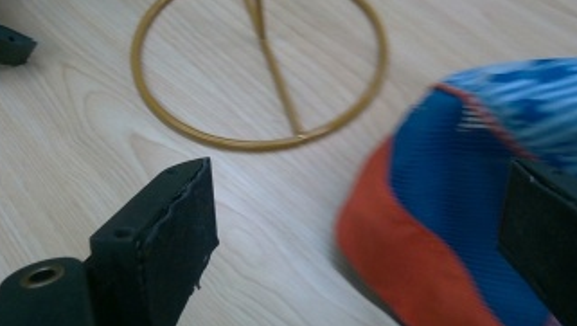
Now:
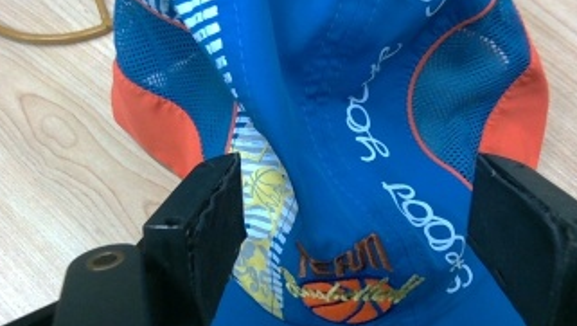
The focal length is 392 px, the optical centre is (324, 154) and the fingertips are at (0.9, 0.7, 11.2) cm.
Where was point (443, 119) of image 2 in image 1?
out of view
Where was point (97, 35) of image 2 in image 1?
[288, 146]
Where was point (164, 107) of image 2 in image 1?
[424, 240]
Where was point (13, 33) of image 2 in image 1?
[196, 133]
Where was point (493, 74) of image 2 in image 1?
out of view
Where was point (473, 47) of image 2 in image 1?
out of view
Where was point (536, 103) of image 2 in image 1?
out of view
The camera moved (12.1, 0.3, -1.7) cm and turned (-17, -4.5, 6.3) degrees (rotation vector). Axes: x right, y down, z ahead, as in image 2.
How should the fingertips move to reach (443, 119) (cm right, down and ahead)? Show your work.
Match in image 1: out of view, so can't triangulate
Estimated depth ≈ 16.2 cm
Right of the camera = (x - centre x) · depth / focal length = (443 - 324) · 16.2 / 392 = 4.9 cm
Down from the camera = (y - centre y) · depth / focal length = (119 - 154) · 16.2 / 392 = -1.4 cm
From the fingertips = (right, down, depth) - fingertips = (4.9, -1.4, 16.2) - (0.9, 0.7, 11.2) = (4.0, -2.1, 5.0) cm
If I closed now, would that point be between the fingertips? no
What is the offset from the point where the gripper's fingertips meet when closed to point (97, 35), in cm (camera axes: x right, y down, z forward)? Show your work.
Match in image 1: (288, 146)
Lens distortion: small
Without the rotation = (288, 146) rotated by (17, 4.5, -6.3) degrees = (311, 28)
Shift in x = 311 - 97 = 214 px
Pixels from centre = 311 - 324 = -13 px
Depth = (focal length · move right - pixels from centre · move ahead) / shift = (392 · 12.1 - (-13) · (-1.7)) / 214 = (4743.2 - 22.1) / 214 = 4721.1 / 214 = 22.1 cm
Right of the camera = (x - centre x) · depth / focal length = (97 - 324) · 22.1 / 392 = -12.8 cm
Down from the camera = (y - centre y) · depth / focal length = (35 - 154) · 22.1 / 392 = -6.7 cm
From the fingertips = (right, down, depth) - fingertips = (-12.8, -6.7, 22.1) - (0.9, 0.7, 11.2) = (-13.7, -7.4, 10.9) cm
If I closed now, would that point be between the fingertips? no
